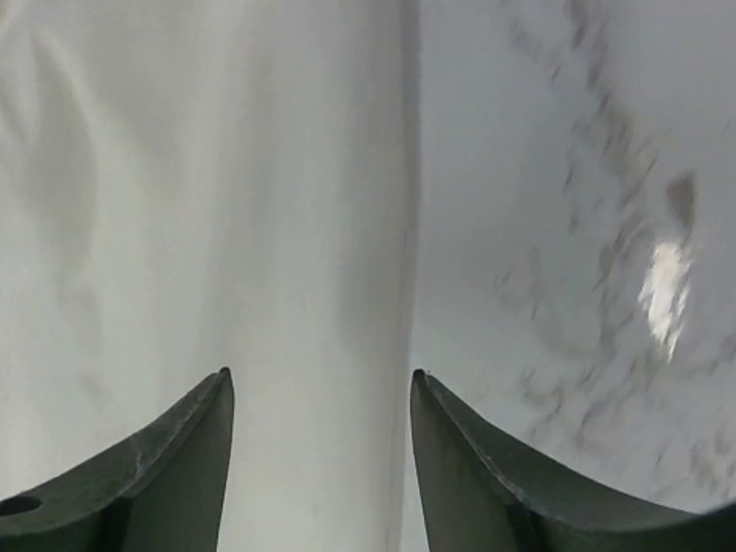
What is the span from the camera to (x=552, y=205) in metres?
0.175

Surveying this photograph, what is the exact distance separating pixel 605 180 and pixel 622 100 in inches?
0.81

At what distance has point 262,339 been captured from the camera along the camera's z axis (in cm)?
21.5

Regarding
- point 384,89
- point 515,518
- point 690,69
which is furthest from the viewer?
point 384,89

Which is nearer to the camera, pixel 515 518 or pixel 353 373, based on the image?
pixel 515 518

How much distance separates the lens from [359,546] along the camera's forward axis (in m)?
0.222

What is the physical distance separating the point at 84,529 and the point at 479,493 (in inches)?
1.99

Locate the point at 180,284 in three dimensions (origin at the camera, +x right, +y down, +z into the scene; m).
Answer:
(-0.069, 0.003, 0.221)

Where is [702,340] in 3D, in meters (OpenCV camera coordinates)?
(0.091, 0.018, 0.171)

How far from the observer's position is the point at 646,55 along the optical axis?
0.526ft

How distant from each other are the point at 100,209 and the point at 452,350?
0.140 m

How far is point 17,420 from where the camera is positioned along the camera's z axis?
0.267 m

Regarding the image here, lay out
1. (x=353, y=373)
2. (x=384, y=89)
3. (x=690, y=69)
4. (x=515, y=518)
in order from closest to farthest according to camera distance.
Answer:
(x=515, y=518) < (x=690, y=69) < (x=384, y=89) < (x=353, y=373)

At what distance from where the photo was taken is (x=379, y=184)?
189 mm

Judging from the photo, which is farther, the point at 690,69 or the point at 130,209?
the point at 130,209

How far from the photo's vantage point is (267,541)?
235 millimetres

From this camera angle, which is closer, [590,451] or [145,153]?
[590,451]

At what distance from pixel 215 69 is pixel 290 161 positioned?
0.039 meters

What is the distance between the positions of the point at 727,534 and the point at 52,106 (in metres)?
0.243

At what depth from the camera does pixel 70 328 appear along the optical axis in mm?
243

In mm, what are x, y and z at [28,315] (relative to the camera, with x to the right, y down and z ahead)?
(-145, 17, 249)

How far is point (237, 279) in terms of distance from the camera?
212mm

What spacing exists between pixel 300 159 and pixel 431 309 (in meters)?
0.063
